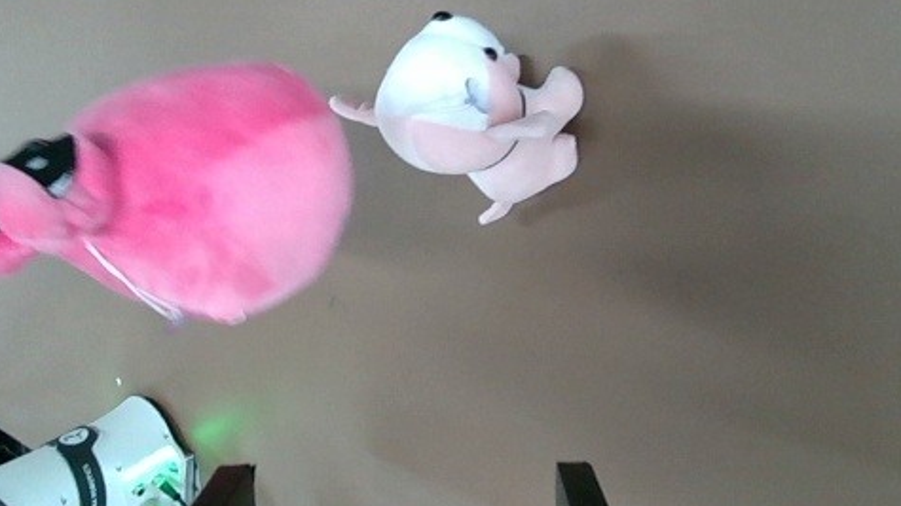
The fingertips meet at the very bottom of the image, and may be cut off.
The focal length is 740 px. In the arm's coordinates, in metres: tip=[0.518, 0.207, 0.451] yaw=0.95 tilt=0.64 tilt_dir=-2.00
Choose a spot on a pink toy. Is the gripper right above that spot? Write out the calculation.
Pink toy: at (454, 112)
Going straight down, the gripper lands at: (809, 184)
Offset right in the image ≈ -0.192 m
Offset up in the image ≈ 0.056 m
Image right, in the arm's axes = (cos(yaw), sin(yaw)) = (cos(0.95), sin(0.95)) = (0.582, 0.813)
Image up, in the arm's axes = (-sin(yaw), cos(yaw)) = (-0.813, 0.582)
Move = offset right × image right + offset up × image up = -0.192 × (0.582, 0.813) + 0.056 × (-0.813, 0.582) = (-0.157, -0.124) m
Target = tip + move = (0.518, 0.207) + (-0.157, -0.124) = (0.361, 0.083) m
Length of the move = √((-0.157)² + (-0.124)²) = 0.200 m
Lined up (within 0.02 m)? 0.200 ≥ 0.02, so no
